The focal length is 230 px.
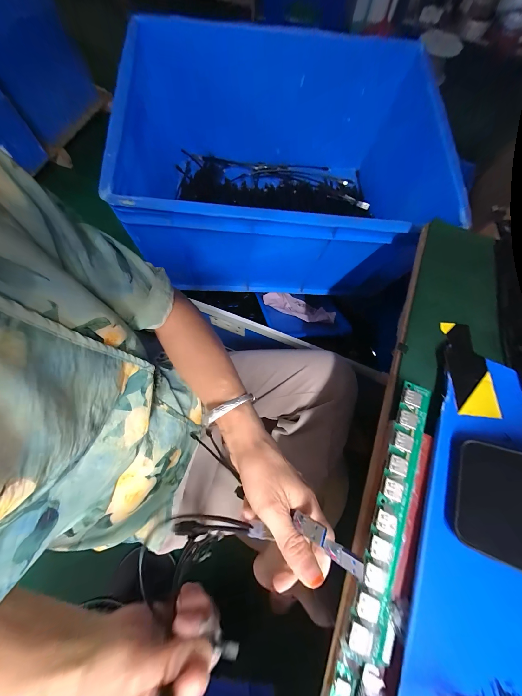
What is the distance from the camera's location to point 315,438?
1.219 feet

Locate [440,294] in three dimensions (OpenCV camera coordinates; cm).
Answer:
(20.9, -6.3, 26.9)

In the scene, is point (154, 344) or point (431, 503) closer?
point (431, 503)

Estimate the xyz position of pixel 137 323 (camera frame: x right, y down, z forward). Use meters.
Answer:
(-0.130, -0.026, 0.243)

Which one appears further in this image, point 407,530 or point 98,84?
point 98,84

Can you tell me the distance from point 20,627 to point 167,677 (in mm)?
147

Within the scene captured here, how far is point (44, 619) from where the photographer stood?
0.212m

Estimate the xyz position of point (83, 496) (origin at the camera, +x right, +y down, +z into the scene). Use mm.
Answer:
(-173, 145, 226)

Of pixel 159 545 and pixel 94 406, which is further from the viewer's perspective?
pixel 159 545

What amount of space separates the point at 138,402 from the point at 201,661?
0.217 metres

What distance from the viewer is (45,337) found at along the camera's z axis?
0.153 m

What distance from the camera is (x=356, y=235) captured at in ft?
1.156

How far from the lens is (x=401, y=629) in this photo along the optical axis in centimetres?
16.0

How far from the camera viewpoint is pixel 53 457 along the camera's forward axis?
0.519 ft

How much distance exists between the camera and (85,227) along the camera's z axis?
0.188m

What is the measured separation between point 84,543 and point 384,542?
14.98 inches

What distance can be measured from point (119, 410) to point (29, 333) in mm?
128

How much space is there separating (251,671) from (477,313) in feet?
2.525

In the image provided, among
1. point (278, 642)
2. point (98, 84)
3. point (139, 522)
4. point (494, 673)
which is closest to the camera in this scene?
point (494, 673)

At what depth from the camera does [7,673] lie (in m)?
0.179

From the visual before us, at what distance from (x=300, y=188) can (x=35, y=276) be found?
2.016 feet

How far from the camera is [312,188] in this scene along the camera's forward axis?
57.0 centimetres

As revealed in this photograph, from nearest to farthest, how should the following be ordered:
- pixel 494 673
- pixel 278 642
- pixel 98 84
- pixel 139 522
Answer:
pixel 494 673, pixel 139 522, pixel 278 642, pixel 98 84
